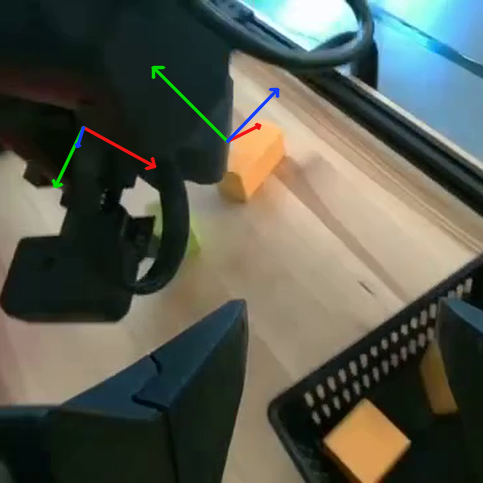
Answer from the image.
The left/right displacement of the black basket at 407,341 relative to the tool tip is 4.5 centimetres right.
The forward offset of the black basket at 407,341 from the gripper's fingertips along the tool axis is 11.3 centimetres.
